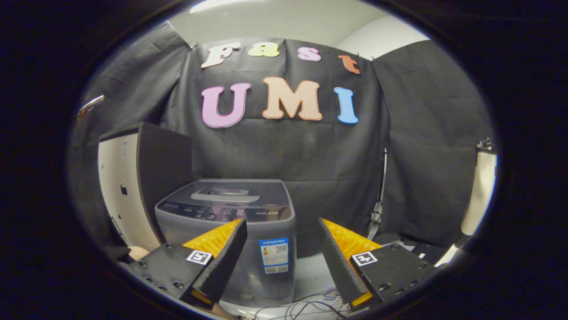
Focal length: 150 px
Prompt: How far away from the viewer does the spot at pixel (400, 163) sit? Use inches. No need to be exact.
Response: 30 inches

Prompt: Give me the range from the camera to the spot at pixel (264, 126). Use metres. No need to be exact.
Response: 0.75 metres

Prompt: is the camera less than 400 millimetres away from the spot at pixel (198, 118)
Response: no

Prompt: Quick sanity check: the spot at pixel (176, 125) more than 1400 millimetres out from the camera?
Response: no

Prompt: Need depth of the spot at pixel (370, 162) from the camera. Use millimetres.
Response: 877 millimetres

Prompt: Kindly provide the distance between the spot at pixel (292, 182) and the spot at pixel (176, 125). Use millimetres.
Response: 812 millimetres

